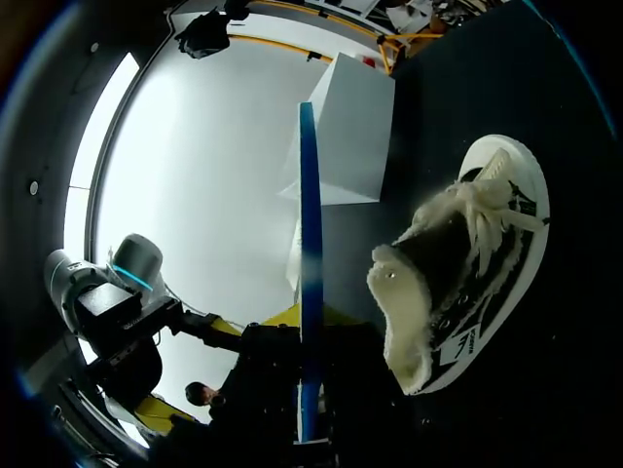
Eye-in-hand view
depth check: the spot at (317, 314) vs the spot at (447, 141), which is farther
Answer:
The spot at (447, 141)
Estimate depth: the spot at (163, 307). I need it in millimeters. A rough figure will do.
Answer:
Approx. 153 millimeters
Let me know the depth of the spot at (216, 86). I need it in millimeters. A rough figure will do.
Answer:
Approx. 1252 millimeters
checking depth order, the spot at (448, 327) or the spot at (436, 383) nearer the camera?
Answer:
The spot at (448, 327)
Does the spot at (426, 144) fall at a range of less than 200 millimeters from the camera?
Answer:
No
